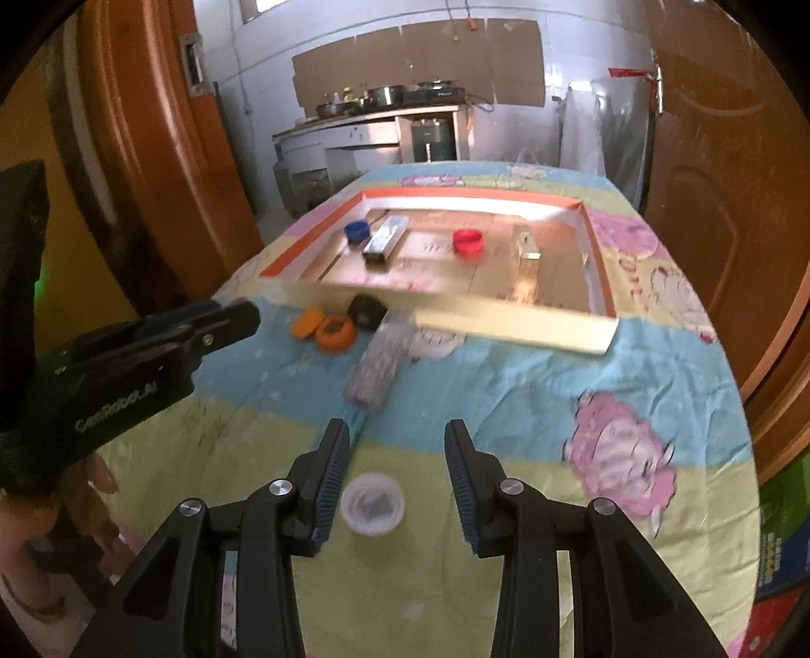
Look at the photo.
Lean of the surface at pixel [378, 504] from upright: 89°
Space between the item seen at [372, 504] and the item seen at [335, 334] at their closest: 10.2 centimeters
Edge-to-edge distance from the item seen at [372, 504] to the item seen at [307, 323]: 12.4 centimeters
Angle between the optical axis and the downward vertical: 48°
